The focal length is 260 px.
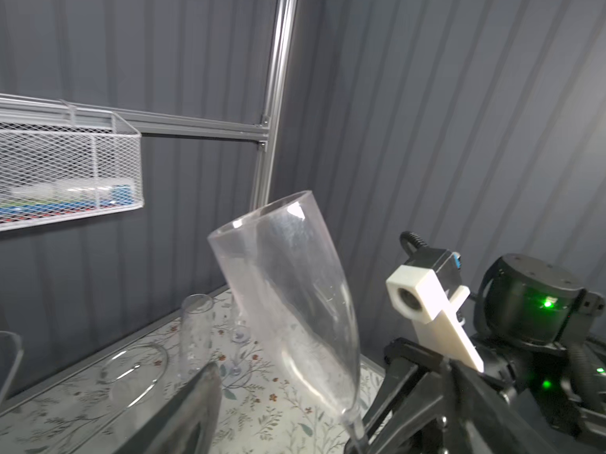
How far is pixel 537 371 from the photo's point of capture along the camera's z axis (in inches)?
8.70

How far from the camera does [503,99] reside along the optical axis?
0.45 meters

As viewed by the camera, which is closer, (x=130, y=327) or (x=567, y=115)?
(x=567, y=115)

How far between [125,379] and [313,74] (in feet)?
2.47

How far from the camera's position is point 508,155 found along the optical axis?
0.47m

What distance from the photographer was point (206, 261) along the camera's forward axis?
0.80m

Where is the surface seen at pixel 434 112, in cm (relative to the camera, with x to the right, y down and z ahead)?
(27.8, -22.5, 52.7)

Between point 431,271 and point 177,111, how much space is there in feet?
1.89

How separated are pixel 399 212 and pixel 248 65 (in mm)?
497

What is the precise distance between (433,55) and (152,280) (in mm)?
782

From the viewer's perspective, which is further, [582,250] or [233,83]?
[233,83]

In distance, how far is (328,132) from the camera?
679 mm

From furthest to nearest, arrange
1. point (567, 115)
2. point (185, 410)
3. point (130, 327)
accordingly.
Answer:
point (130, 327) > point (567, 115) > point (185, 410)

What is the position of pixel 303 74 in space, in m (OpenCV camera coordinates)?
(0.005, -0.371, 0.687)

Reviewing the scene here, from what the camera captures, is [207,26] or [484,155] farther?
[207,26]

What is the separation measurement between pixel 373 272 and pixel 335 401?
58.3 centimetres

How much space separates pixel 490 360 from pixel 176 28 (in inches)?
26.06

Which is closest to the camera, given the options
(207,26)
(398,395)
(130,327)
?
(398,395)

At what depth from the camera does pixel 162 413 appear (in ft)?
0.24

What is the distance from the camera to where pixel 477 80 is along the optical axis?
1.547 feet

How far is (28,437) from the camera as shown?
471 millimetres

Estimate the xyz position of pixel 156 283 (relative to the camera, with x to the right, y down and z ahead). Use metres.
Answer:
(-0.350, 0.129, 0.691)

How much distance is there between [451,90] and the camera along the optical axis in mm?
501
